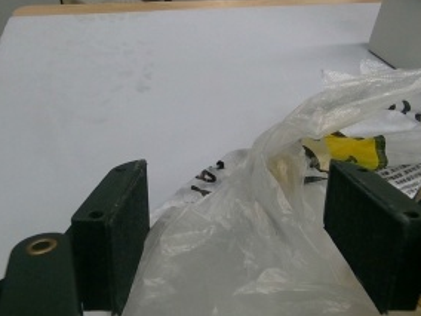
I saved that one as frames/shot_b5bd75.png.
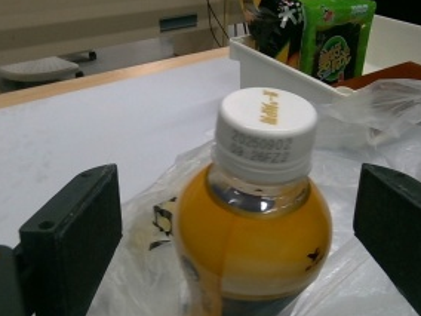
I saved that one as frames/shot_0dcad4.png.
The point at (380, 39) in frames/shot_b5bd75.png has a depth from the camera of 37 centimeters.
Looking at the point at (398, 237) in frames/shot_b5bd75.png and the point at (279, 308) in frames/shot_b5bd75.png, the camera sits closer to the point at (398, 237) in frames/shot_b5bd75.png.
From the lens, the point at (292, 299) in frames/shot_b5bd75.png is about 14 centimeters away.
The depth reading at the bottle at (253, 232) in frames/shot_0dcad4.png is 10 centimeters.
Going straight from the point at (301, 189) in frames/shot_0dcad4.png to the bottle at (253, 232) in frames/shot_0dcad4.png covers 2 centimeters.
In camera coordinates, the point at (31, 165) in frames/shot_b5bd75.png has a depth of 21 centimeters.
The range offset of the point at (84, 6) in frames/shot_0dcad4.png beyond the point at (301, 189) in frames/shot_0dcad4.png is 123 centimeters.
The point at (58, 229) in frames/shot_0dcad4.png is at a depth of 6 centimeters.
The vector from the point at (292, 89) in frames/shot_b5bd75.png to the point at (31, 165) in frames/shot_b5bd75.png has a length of 23 centimeters.
